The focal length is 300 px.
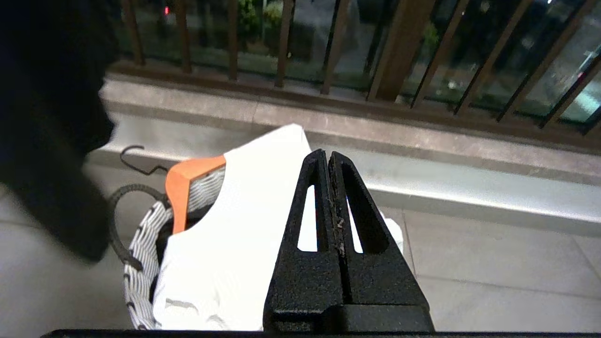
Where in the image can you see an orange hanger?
(188, 180)

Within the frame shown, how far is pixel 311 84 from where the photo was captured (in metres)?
0.866

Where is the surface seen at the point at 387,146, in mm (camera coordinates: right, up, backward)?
(245, 67, -838)

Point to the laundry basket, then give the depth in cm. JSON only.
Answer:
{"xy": [141, 248], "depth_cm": 50.6}

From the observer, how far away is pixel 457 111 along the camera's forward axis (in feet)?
2.797

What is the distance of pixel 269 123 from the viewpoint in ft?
2.675

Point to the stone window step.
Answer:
[423,135]

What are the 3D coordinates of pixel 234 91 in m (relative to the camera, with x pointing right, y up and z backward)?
(-0.182, 0.222, -0.849)

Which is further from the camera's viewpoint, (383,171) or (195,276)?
(383,171)

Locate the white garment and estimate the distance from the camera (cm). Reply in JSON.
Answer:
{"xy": [234, 244], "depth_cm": 50.8}

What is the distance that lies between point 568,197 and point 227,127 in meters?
1.089

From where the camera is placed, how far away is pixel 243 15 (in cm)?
75.1

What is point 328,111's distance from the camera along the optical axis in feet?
2.862

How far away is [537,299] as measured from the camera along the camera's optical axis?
873 mm

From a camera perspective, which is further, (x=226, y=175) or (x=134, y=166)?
(x=134, y=166)

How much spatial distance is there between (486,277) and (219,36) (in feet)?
3.450

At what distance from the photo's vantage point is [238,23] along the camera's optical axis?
75.3cm

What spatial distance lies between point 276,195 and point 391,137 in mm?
416

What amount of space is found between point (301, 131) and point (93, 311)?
2.054ft

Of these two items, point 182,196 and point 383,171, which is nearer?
point 182,196

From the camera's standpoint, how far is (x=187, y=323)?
1.311 ft
